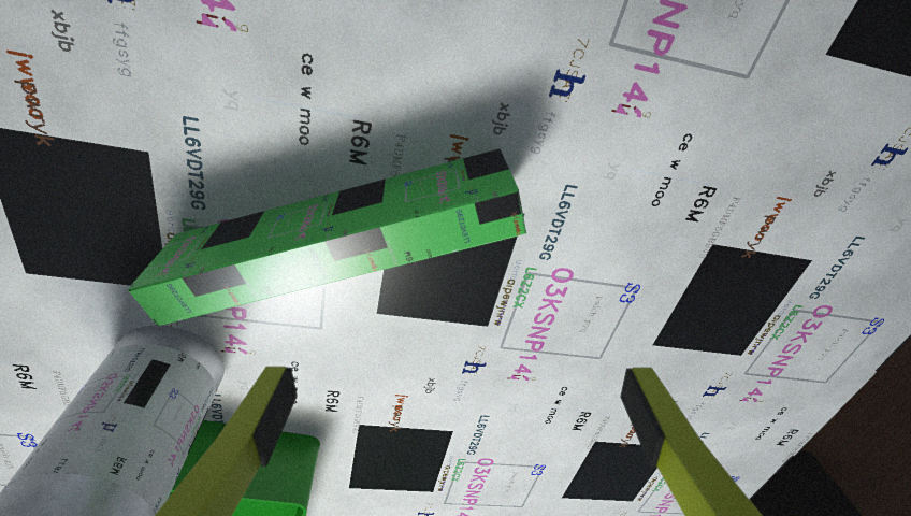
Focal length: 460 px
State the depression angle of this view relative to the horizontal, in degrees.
57 deg
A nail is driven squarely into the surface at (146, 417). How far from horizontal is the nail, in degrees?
0 deg
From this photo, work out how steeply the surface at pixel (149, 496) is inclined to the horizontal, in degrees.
90 deg
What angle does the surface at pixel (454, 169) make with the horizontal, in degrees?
90 deg
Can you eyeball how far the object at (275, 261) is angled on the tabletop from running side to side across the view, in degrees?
14 deg
